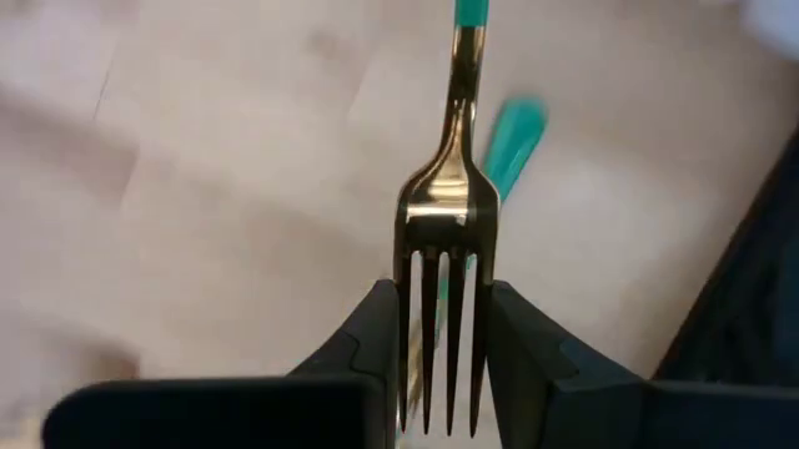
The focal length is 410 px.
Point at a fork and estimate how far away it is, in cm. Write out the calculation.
Location: (447, 203)
Opposite edges: (398, 213), (497, 219)
Span in pixels = √((497 − 398)² + (219 − 213)²) = 99 px
Actual span ≈ 2.3 cm
Depth = focal length × actual span / span in pixels = 410 × 2.3 / 99 = 9.5 cm
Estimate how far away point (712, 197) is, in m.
0.200
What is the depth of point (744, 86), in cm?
19.2
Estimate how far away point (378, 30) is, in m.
0.173
